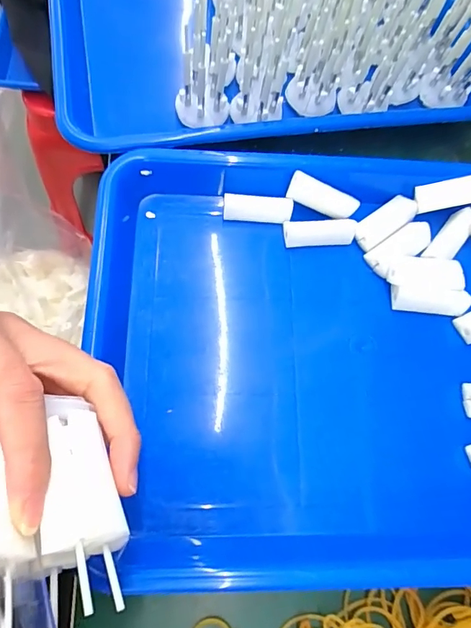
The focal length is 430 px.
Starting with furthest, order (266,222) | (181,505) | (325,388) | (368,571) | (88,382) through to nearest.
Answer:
(266,222)
(325,388)
(181,505)
(368,571)
(88,382)

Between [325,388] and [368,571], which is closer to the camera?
[368,571]

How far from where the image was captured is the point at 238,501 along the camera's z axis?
235 mm

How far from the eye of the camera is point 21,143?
30.75 inches

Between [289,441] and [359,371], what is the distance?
0.201 ft

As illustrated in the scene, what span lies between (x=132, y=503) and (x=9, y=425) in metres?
0.113

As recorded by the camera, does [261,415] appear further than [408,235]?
No

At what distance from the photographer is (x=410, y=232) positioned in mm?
286

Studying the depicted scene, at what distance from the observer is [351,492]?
242mm

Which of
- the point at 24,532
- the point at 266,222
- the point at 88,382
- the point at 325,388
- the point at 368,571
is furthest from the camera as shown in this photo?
the point at 266,222

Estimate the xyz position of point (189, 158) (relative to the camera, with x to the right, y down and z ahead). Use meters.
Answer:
(-0.030, -0.101, 0.278)

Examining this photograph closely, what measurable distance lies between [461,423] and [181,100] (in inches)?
11.21

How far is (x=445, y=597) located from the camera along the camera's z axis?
23.4 centimetres

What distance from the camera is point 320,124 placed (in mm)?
299

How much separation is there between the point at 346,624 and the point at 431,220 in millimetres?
254

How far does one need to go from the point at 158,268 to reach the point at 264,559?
177 millimetres

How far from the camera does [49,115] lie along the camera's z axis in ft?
2.157

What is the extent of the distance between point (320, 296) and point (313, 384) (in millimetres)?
59

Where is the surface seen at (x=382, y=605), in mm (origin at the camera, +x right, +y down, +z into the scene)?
(79, 156, 228)

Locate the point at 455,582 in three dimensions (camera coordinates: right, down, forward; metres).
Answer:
(0.107, 0.131, 0.208)

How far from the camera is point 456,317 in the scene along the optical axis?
0.274m

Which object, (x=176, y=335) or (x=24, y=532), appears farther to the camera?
(x=176, y=335)

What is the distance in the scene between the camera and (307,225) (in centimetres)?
28.3
